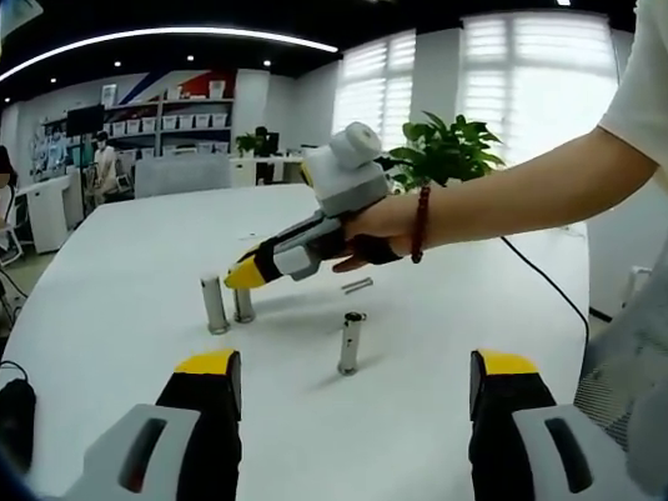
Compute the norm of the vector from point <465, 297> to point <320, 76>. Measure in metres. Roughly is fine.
Around 5.28 m.
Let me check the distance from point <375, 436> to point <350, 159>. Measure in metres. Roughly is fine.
Around 0.22 m.
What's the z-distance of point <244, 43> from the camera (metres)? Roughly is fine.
Somewhere near 3.74 m.
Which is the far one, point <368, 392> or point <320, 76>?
Point <320, 76> is the more distant one.
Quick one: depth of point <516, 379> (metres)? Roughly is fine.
Its depth is about 0.07 m.
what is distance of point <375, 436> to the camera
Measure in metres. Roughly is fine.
Somewhere near 0.16 m.
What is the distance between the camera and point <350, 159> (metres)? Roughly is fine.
About 0.21 m.
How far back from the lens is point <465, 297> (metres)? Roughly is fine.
Close to 0.35 m.
